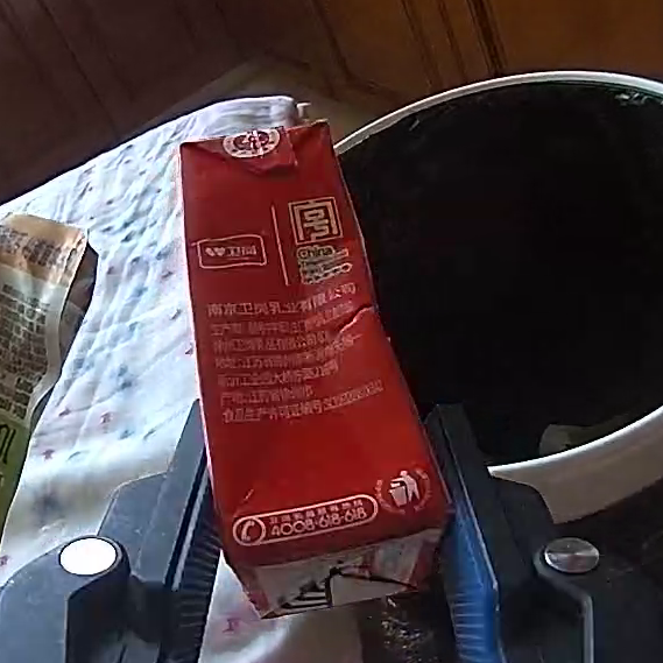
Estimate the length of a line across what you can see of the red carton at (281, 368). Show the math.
Actual span ≈ 2.9 cm
Endpoints: (201, 383), (390, 350)
Span in pixels = √((390 - 201)² + (383 - 350)²) = 192 px
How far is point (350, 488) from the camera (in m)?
0.09
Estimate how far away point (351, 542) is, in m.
0.09
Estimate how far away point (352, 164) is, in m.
0.32
